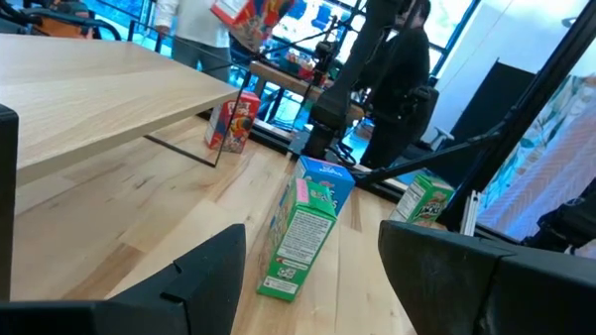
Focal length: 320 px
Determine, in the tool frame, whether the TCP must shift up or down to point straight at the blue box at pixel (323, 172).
down
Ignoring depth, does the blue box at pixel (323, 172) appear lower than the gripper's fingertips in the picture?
no
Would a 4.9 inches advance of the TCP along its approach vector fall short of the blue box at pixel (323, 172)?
yes
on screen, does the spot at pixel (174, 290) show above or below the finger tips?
below
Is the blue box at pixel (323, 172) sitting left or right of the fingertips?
right
